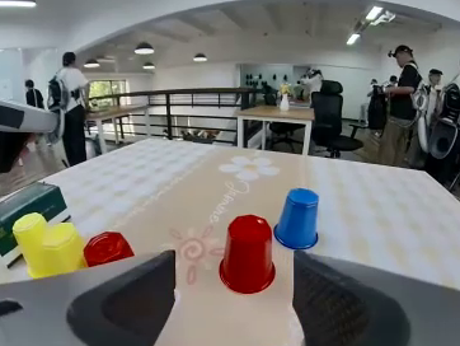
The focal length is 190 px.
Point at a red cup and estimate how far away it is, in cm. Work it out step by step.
Pixel: (245, 269)
Opposite edges: (225, 254), (271, 254)
Span in pixels = 271 − 225 = 46 px
Real span ≈ 5.0 cm
Depth = focal length × real span ÷ span in pixels = 190 × 5.0 ÷ 46 = 20.7 cm
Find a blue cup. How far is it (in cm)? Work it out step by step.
Pixel: (296, 233)
Opposite edges: (281, 218), (316, 219)
Span in pixels = √((316 − 281)² + (219 − 218)²) = 35 px
Real span ≈ 5.0 cm
Depth = focal length × real span ÷ span in pixels = 190 × 5.0 ÷ 35 = 27.1 cm
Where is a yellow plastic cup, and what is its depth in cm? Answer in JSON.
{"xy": [67, 248], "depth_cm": 16.4}
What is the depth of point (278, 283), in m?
0.214
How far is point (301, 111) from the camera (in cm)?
204.9
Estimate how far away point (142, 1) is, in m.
2.248
